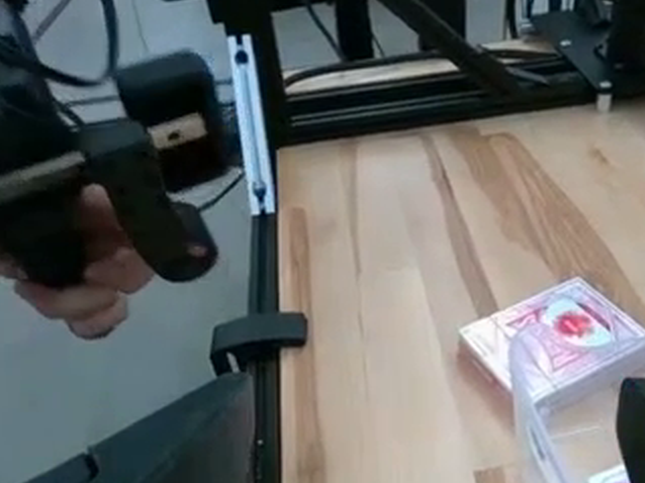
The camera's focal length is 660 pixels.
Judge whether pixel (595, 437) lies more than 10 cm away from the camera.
Yes
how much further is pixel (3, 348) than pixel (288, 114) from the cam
Approximately 118 cm
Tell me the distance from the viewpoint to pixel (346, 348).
Approximately 41 cm
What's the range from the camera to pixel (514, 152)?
Approximately 57 cm
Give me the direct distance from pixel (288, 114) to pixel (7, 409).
Approximately 134 cm
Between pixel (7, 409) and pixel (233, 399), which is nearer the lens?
Pixel (233, 399)
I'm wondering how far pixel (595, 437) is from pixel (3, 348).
Approximately 179 cm
